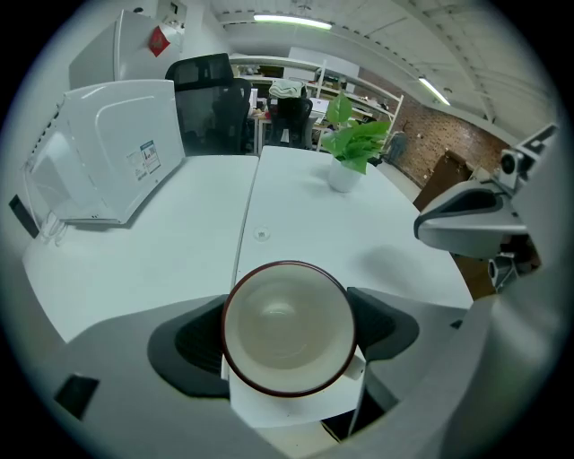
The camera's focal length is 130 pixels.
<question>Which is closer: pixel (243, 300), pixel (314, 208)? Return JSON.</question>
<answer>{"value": "pixel (243, 300)"}</answer>
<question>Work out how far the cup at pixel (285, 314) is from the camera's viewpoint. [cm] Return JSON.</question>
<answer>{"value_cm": 9.9}</answer>
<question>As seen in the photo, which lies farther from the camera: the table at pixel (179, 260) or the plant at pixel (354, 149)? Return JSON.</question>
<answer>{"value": "plant"}</answer>
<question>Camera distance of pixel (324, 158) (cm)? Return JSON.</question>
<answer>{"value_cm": 58.2}</answer>
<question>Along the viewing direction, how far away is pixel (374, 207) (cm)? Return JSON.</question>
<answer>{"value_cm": 37.6}</answer>
